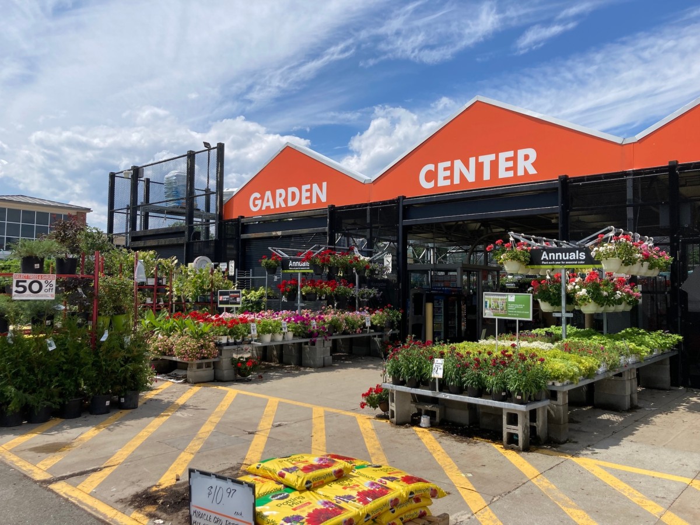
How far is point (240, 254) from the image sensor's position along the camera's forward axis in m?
21.0

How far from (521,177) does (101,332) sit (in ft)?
34.0

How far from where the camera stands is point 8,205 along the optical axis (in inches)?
1750

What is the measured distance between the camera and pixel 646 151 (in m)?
12.2

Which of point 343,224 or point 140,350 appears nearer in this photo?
point 140,350

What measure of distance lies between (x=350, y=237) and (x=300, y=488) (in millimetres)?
14381

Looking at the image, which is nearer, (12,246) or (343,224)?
(12,246)

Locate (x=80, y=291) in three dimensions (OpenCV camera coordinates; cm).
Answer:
(-447, 48, 902)

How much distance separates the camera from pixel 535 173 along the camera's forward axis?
13672 millimetres

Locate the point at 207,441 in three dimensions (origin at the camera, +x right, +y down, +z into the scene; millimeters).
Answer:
(-1852, 2339, 7090)

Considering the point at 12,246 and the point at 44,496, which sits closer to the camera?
the point at 44,496

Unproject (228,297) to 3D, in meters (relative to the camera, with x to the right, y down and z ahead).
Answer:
(-3.38, 0.98, 15.09)

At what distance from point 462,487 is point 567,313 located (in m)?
5.41

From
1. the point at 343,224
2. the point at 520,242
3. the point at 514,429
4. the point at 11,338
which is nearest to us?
the point at 514,429

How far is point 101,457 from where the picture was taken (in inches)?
253

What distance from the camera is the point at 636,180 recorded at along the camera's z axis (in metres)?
12.1

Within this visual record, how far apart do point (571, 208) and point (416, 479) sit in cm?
1061

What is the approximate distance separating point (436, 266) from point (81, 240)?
33.7 feet

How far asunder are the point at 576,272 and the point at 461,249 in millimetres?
13800

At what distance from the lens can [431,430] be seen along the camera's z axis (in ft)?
25.3

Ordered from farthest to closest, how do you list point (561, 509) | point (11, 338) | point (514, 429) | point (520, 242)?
point (520, 242) → point (11, 338) → point (514, 429) → point (561, 509)

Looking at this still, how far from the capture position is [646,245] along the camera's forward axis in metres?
9.58

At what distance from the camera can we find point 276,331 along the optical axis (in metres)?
13.2
